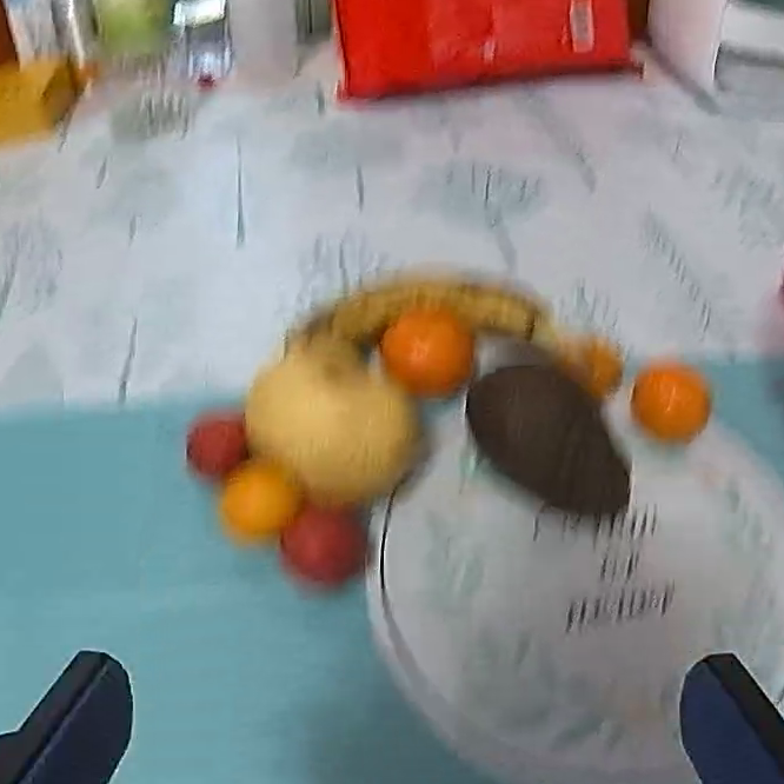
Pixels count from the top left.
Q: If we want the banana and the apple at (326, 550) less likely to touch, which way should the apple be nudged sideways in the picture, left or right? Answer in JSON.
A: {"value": "left"}
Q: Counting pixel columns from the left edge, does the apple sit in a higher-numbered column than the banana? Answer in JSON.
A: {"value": "no"}
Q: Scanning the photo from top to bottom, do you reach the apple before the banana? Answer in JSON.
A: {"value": "no"}
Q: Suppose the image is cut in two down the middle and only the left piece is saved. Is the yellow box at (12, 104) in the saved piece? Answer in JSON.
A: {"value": "yes"}
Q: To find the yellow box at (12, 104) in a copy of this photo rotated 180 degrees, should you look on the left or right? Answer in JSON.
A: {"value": "right"}
